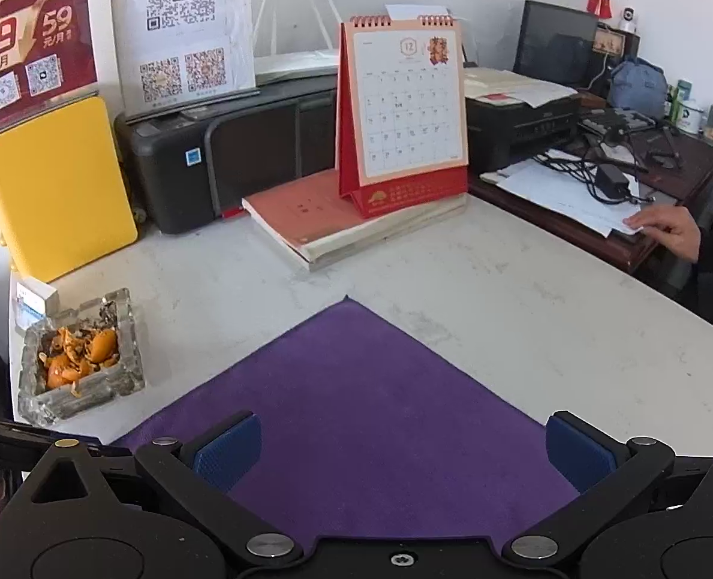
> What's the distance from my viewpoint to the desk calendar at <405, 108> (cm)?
53 cm
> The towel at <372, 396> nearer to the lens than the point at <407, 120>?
yes
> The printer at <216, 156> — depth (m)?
0.58 m
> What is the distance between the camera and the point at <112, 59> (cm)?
52 cm
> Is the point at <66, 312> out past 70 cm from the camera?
no
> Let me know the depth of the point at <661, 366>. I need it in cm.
38 cm
